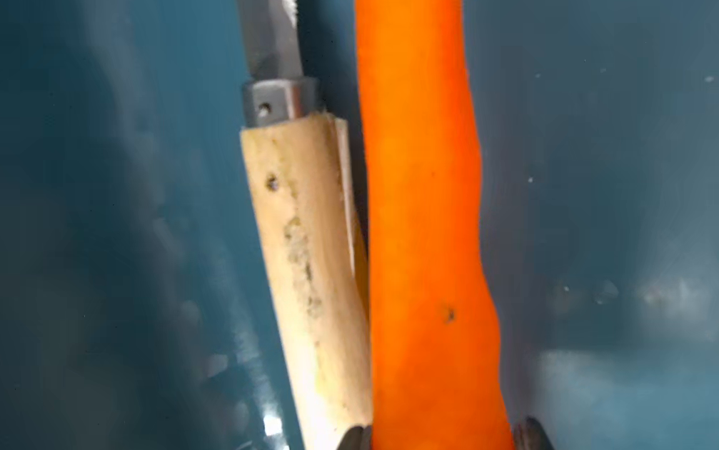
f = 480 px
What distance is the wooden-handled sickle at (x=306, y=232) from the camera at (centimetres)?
10 cm, roughly.
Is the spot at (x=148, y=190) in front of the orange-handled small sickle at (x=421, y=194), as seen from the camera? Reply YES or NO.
NO
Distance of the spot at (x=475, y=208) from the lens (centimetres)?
Somewhere near 8 cm.
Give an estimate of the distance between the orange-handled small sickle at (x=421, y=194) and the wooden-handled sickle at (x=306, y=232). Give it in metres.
About 0.04 m.
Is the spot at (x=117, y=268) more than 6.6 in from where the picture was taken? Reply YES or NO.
NO
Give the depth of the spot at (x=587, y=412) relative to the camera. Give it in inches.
It's about 4 in away.
